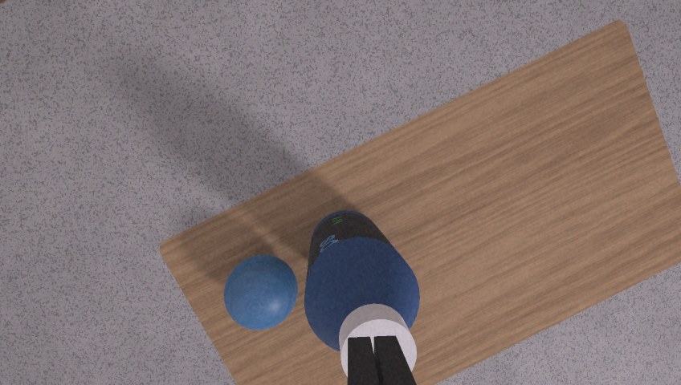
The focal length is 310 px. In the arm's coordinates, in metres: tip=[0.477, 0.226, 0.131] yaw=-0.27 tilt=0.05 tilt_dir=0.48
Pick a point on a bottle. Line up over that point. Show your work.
Bottle: pixel (358, 285)
Spot straight below the gripper: (354, 297)
Gap right in the picture ≈ 0.002 m
Gap up in the picture ≈ 0.004 m
Picture right, in the arm's axes = (cos(yaw), sin(yaw)) = (cos(-0.27), sin(-0.27)) = (0.964, -0.267)
Picture up, in the arm's axes = (-sin(yaw), cos(yaw)) = (0.267, 0.964)
Move = gap right × picture right + gap up × picture up = 0.002 × (0.964, -0.267) + 0.004 × (0.267, 0.964) = (0.003, 0.003) m
New position = tip + move = (0.477, 0.226) + (0.003, 0.003) = (0.480, 0.229) m
Distance to move = √(0.003² + 0.003²) = 0.004 m
Already lined up (within 0.02 m)? 0.004 < 0.02, so yes
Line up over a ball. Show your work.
Ball: pixel (260, 292)
Spot straight below the gripper: (354, 297)
Gap right in the picture ≈ -0.059 m
Gap up in the picture ≈ -0.030 m
Picture right, in the arm's axes = (cos(yaw), sin(yaw)) = (cos(-0.27), sin(-0.27)) = (0.964, -0.267)
Picture up, in the arm's axes = (-sin(yaw), cos(yaw)) = (0.267, 0.964)
Move = gap right × picture right + gap up × picture up = -0.059 × (0.964, -0.267) + (-0.030) × (0.267, 0.964) = (-0.065, -0.013) m
New position = tip + move = (0.477, 0.226) + (-0.065, -0.013) = (0.412, 0.213) m
Distance to move = √((-0.065)² + (-0.013)²) = 0.066 m
Already lined up (within 0.02 m)? 0.066 ≥ 0.02, so no
